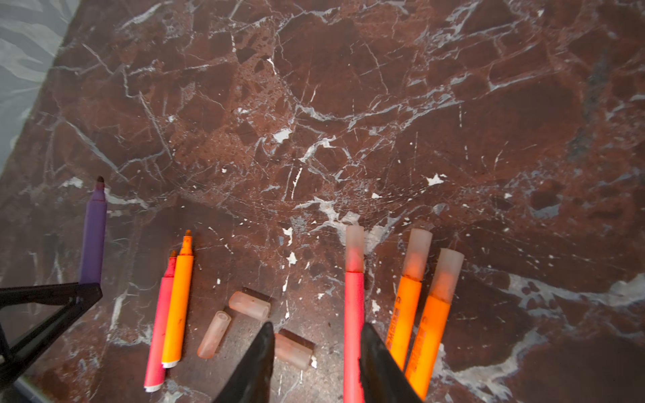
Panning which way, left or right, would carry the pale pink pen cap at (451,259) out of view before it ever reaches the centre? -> left
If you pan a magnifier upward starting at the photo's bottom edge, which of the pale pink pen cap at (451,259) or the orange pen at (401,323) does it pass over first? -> the orange pen
